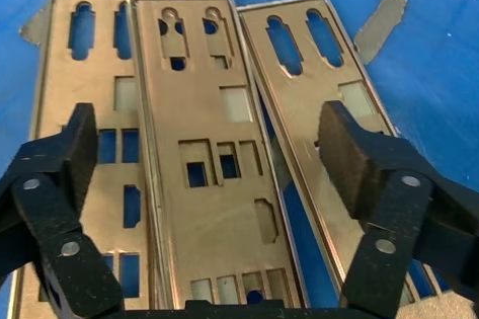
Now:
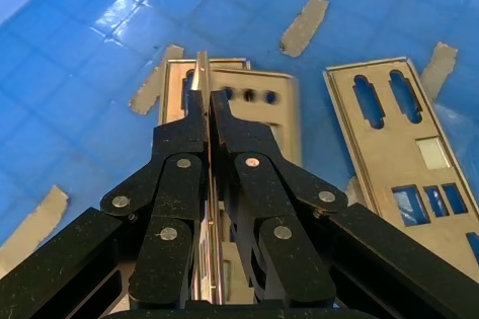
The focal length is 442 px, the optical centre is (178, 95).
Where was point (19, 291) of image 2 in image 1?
on the gripper
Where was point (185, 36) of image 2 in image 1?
out of view
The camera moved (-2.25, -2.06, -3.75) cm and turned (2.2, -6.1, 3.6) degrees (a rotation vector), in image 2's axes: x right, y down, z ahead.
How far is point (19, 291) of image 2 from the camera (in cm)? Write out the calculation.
Same point in image 1: it moves with the camera, so can't triangulate
Depth ~ 7.8 cm
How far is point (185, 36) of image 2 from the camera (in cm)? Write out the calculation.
Same point in image 1: out of view, so can't triangulate
Depth ~ 25.2 cm
